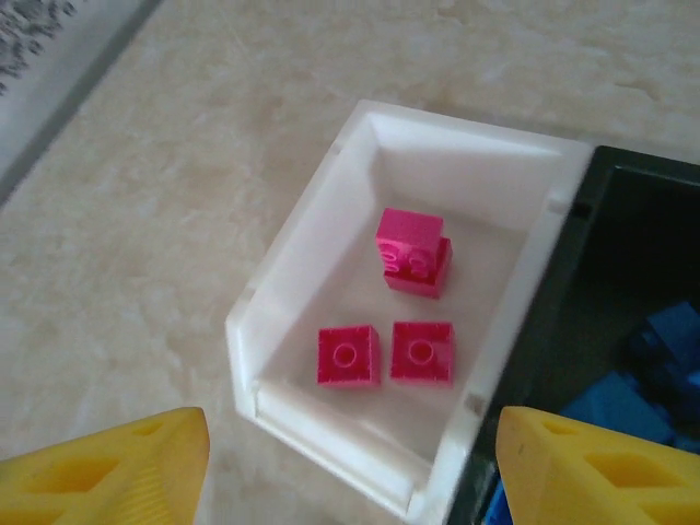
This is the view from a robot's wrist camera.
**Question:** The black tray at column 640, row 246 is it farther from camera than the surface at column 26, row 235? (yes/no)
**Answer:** No.

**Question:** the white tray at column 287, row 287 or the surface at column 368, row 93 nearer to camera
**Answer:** The white tray at column 287, row 287.

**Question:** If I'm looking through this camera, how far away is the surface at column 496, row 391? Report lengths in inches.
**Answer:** About 6 in.

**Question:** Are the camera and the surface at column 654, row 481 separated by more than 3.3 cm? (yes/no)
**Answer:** Yes.

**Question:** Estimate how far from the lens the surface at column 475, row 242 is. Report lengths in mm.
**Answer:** About 266 mm.

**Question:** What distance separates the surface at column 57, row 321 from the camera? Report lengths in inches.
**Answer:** About 14 in.

